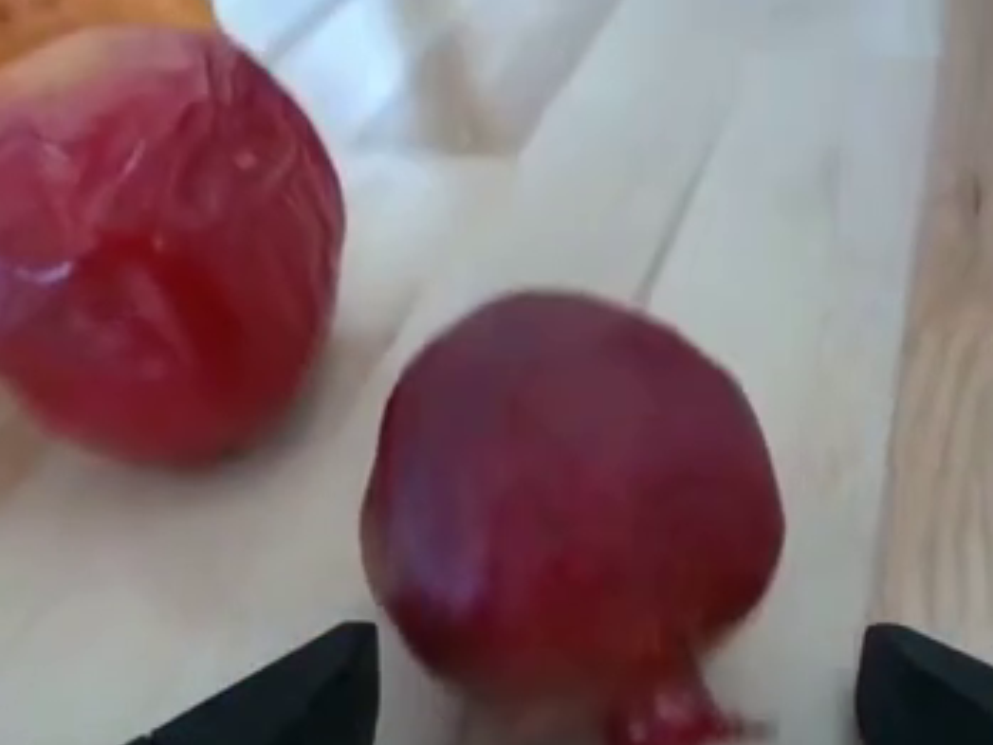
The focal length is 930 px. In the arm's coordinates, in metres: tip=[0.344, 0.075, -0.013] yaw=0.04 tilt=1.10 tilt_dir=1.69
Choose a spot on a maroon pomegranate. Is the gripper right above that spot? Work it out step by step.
Maroon pomegranate: pixel (573, 507)
Going straight down, the gripper lands at: (624, 665)
Gap right in the image ≈ -0.003 m
Gap up in the image ≈ -0.001 m
Image right, in the arm's axes = (cos(yaw), sin(yaw)) = (cos(0.04), sin(0.04)) = (0.999, 0.040)
Image up, in the arm's axes = (-sin(yaw), cos(yaw)) = (-0.040, 0.999)
Move = gap right * image right + gap up * image up = -0.003 * (0.999, 0.040) + (-0.001) * (-0.040, 0.999) = (-0.003, -0.001) m
Goal = tip + move = (0.344, 0.075) + (-0.003, -0.001) = (0.341, 0.074) m
Distance to move = sqrt((-0.003)^2 + (-0.001)^2) = 0.003 m
Lined up (within 0.02 m)? 0.003 < 0.02, so yes
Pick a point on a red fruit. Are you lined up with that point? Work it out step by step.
Red fruit: pixel (126, 231)
Going straight down, the gripper lands at: (624, 665)
Gap right in the image ≈ -0.060 m
Gap up in the image ≈ 0.048 m
Image right, in the arm's axes = (cos(yaw), sin(yaw)) = (cos(0.04), sin(0.04)) = (0.999, 0.040)
Image up, in the arm's axes = (-sin(yaw), cos(yaw)) = (-0.040, 0.999)
Move = gap right * image right + gap up * image up = -0.060 * (0.999, 0.040) + 0.048 * (-0.040, 0.999) = (-0.062, 0.046) m
Goal = tip + move = (0.344, 0.075) + (-0.062, 0.046) = (0.282, 0.121) m
Distance to move = sqrt((-0.062)^2 + 0.046^2) = 0.077 m
Lined up (within 0.02 m)? 0.077 >= 0.02, so no
